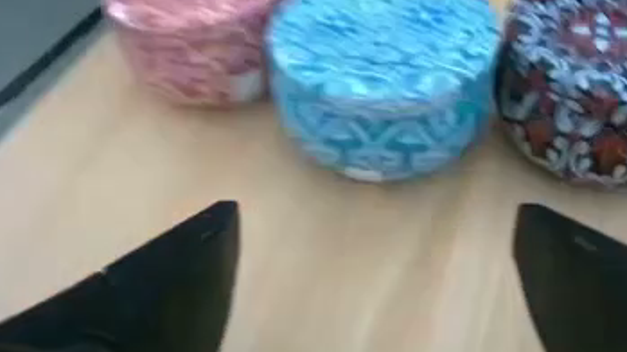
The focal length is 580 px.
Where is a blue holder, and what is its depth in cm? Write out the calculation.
Pixel: (383, 67)
Opposite edges: (272, 73), (493, 73)
Apparent size = 493 - 272 = 221 px
Real size ≈ 5.8 cm
Distance from the camera = focal length × real size / apparent size = 580 × 5.8 / 221 = 15.2 cm
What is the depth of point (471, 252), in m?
0.16
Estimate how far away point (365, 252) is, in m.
0.16
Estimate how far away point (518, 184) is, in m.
0.17
